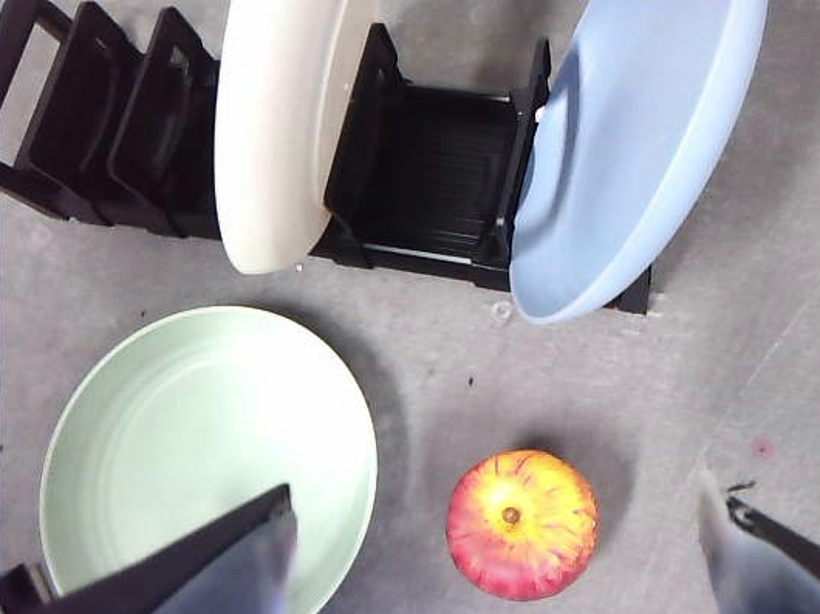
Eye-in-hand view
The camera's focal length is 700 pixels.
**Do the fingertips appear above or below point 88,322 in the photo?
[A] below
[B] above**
A

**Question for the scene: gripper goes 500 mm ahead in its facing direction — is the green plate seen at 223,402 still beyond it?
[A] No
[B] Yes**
A

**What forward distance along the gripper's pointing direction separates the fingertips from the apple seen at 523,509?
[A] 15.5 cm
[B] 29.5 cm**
A

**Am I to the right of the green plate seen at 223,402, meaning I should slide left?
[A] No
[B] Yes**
B

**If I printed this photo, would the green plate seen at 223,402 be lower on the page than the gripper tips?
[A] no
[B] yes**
A

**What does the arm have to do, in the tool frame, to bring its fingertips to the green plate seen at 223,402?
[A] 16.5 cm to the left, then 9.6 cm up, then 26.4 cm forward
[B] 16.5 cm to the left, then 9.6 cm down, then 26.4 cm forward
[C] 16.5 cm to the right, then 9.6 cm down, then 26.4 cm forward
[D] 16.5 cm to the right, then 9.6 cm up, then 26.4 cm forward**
B

